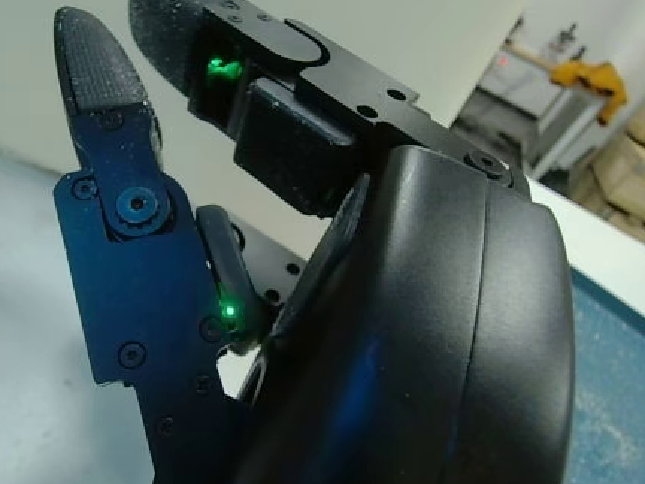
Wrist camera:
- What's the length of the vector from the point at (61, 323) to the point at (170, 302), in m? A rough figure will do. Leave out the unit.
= 0.10
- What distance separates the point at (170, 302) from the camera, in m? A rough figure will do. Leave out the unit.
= 0.07
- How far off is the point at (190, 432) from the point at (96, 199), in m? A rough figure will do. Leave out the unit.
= 0.04
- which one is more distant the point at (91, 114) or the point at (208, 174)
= point at (208, 174)
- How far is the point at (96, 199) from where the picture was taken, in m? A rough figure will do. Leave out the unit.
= 0.07
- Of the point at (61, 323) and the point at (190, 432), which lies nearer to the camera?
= point at (190, 432)
